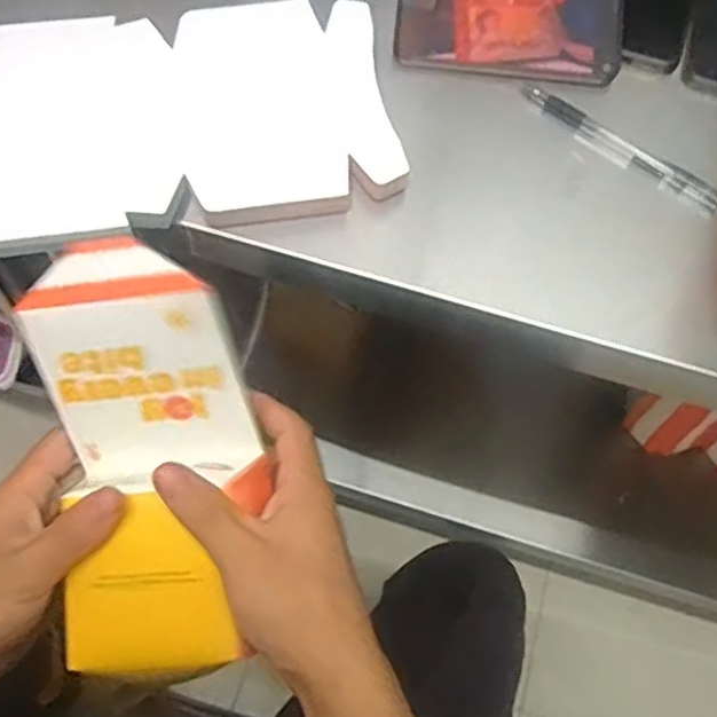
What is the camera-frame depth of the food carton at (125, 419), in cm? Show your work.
Edge pixels: (114, 236), (182, 676)
Real span across the line of sight ≈ 23.6 cm
Span in pixels = √((182 - 114)² + (676 - 236)²) = 445 px
Focal length ≈ 790 px
Depth = focal length × real span / span in pixels = 790 × 23.6 / 445 = 41.9 cm
